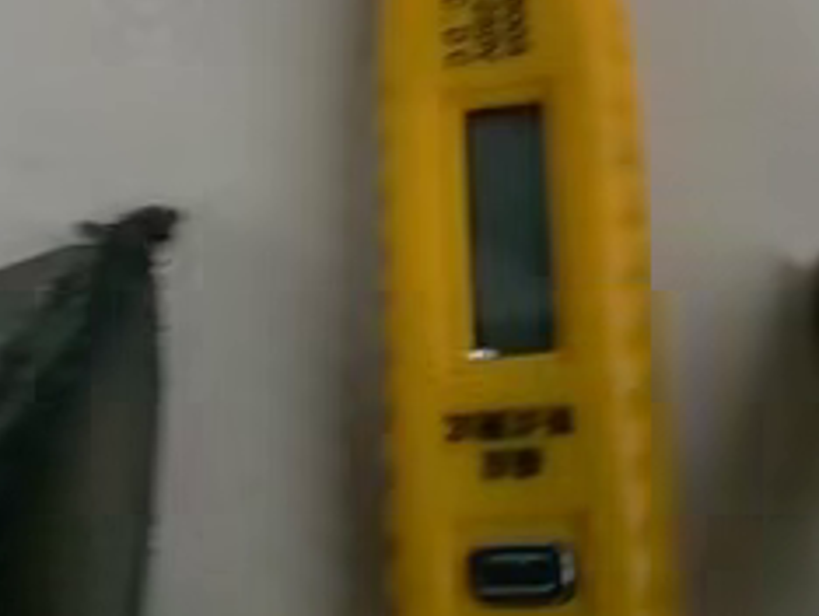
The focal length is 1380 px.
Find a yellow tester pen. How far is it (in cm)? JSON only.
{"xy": [516, 271], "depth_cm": 8.7}
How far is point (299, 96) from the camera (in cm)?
9.6
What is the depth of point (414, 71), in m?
0.091
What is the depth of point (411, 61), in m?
0.091
